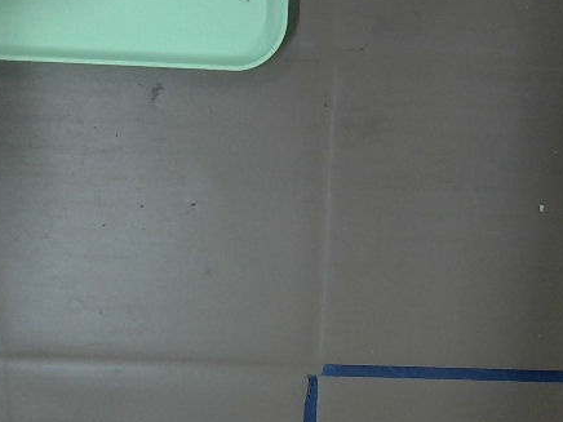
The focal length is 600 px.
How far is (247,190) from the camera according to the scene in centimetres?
43.3

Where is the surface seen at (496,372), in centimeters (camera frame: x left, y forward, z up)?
(-17.0, 46.1, -12.8)

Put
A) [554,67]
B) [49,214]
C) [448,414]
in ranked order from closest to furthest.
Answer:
[554,67] → [49,214] → [448,414]

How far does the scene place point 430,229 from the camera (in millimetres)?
435

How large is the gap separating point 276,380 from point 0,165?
0.257 metres

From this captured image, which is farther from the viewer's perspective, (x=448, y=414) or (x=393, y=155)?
(x=448, y=414)

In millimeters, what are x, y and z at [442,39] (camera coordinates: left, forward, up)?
(-108, 403, 116)

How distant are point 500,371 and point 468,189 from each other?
151 millimetres

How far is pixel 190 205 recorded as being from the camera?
0.437 meters

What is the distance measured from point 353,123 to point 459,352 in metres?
0.198

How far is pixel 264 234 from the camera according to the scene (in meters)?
0.440

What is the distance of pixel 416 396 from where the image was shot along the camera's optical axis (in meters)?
0.469

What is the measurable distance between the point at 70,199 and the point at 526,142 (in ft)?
1.073

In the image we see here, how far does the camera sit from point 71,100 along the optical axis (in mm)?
421

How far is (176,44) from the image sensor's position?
1.343ft

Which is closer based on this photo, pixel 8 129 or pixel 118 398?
pixel 8 129

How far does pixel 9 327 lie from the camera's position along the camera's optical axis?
0.464 meters

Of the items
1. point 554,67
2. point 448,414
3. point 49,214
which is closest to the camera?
point 554,67

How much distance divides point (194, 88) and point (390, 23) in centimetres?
13.9

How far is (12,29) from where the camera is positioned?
1.345 ft

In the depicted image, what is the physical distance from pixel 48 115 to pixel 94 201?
0.067m

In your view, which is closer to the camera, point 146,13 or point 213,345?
point 146,13

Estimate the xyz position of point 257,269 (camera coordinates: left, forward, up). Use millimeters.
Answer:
(18, 447, -43)
